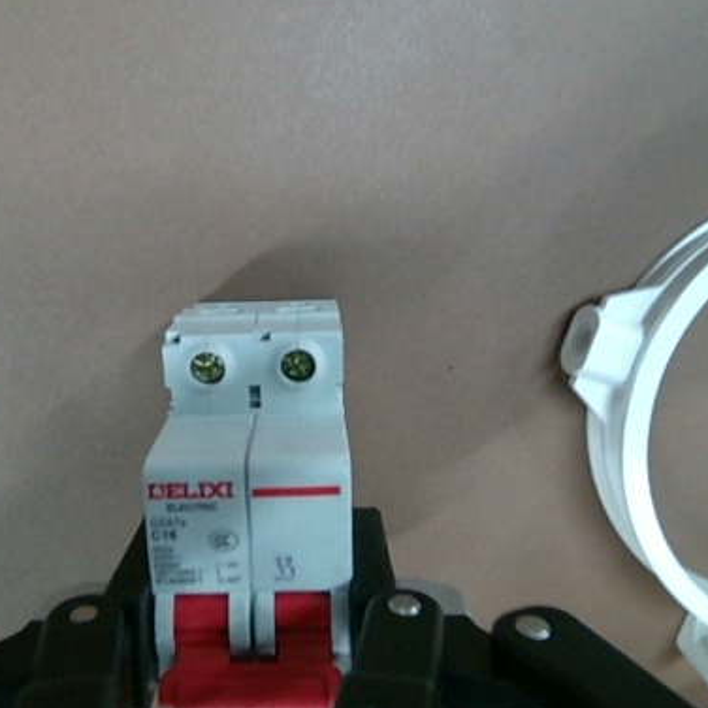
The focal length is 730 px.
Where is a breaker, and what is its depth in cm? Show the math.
Position in the image: (249, 462)
Opposite edges: (145, 511), (352, 504)
Span in pixels = √((352 - 145)² + (511 - 504)²) = 207 px
True span ≈ 3.6 cm
Depth = focal length · true span / span in pixels = 730 · 3.6 / 207 = 12.7 cm
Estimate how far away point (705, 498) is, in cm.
19.7
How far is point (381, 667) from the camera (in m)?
0.096
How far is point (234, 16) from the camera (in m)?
0.172
